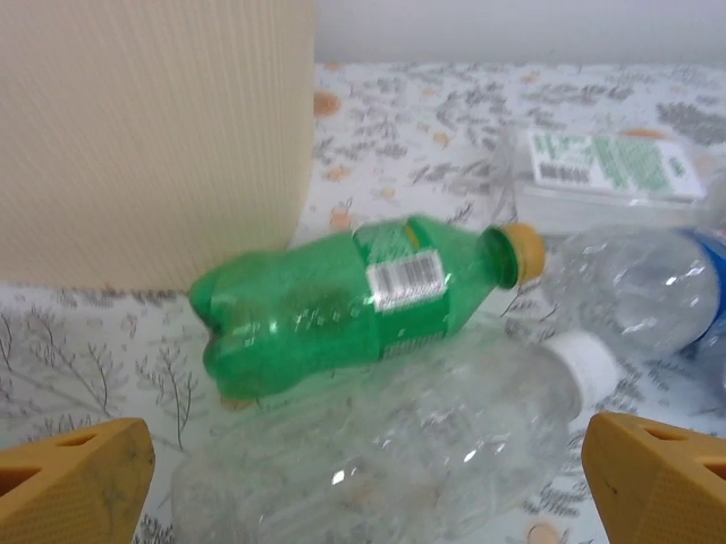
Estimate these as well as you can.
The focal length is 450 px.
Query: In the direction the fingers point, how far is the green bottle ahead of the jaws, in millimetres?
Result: 84
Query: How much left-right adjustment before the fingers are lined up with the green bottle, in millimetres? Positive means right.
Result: -7
